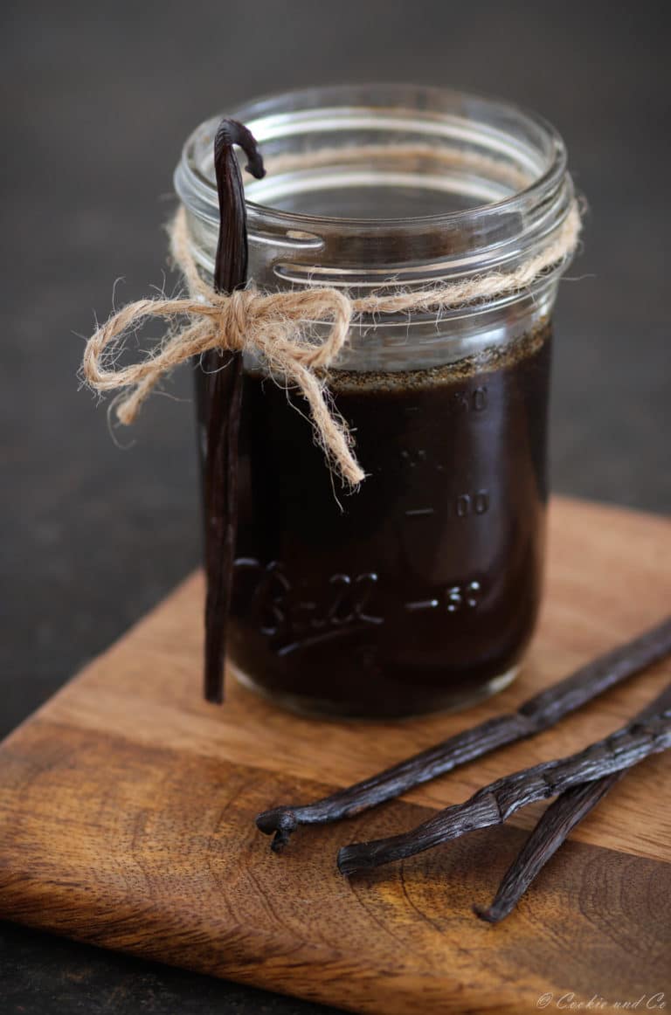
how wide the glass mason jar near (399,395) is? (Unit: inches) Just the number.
2.4
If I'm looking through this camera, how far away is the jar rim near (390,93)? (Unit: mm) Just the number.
366
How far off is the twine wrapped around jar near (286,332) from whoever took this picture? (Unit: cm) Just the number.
31.5
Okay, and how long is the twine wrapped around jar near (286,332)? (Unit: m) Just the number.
0.082
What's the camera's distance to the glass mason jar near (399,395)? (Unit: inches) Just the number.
12.8
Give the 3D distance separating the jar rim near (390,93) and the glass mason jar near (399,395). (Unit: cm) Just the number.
7.2
